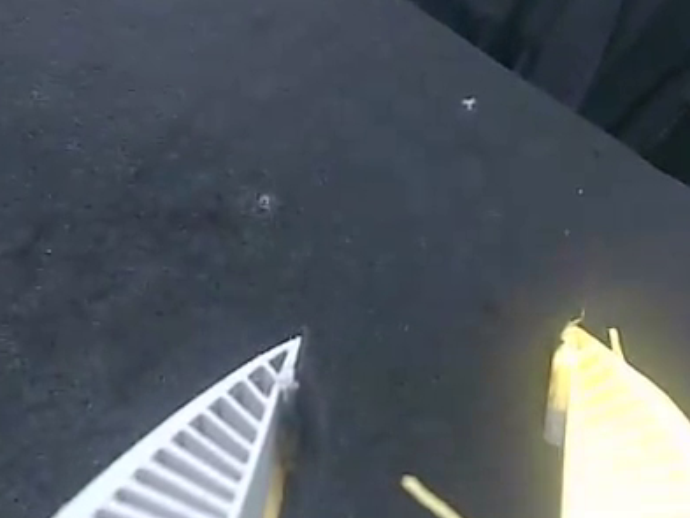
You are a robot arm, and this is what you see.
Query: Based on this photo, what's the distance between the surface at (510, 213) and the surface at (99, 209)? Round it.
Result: 19 centimeters
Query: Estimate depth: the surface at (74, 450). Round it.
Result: 24 centimeters
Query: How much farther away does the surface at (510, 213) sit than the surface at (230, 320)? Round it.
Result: 10 centimeters
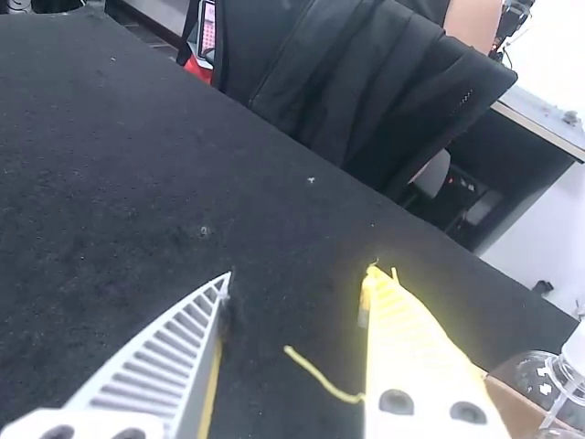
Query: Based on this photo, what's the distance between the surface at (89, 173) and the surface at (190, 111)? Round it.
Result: 16 centimeters
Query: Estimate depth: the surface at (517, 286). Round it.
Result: 43 centimeters
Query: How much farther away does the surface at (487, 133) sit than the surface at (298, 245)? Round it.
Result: 133 centimeters
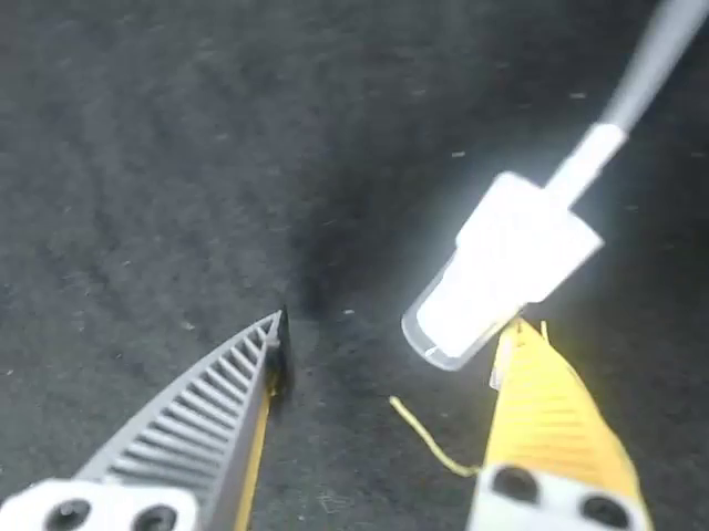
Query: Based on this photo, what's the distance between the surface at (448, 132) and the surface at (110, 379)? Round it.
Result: 12 centimeters
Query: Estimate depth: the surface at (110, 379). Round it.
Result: 16 centimeters
